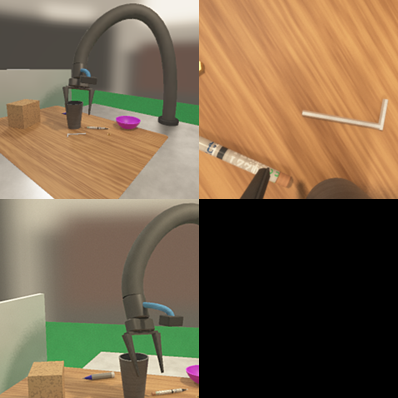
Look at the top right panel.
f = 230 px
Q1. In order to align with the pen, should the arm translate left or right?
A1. Hmm, left.

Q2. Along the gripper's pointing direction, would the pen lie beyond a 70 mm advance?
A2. no

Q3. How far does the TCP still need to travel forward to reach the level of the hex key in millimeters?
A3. About 70 mm, forward only.

